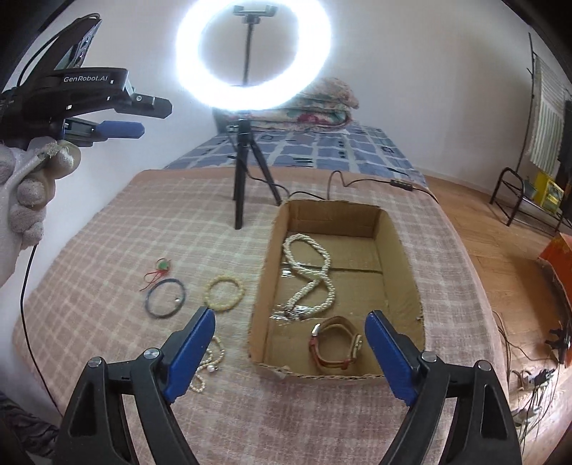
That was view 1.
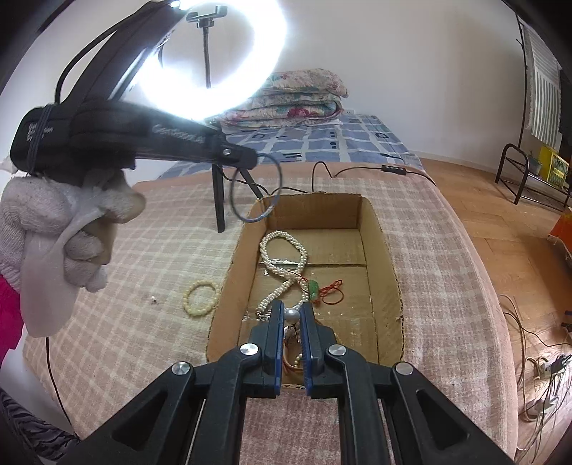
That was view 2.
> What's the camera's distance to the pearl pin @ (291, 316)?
14.0 centimetres
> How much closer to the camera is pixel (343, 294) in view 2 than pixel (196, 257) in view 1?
8.3 centimetres
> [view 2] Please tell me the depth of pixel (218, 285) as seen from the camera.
30.2 centimetres
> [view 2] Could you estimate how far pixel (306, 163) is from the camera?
57.7 centimetres
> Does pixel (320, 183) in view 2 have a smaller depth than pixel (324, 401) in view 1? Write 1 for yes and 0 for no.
0
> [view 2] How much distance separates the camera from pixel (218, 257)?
34.5 centimetres
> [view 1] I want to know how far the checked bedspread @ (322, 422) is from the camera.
17.1 centimetres
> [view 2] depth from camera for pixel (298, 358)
20.3 centimetres
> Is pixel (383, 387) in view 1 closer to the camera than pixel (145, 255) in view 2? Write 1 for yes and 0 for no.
1
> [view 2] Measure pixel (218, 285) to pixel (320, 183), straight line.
32.5 centimetres
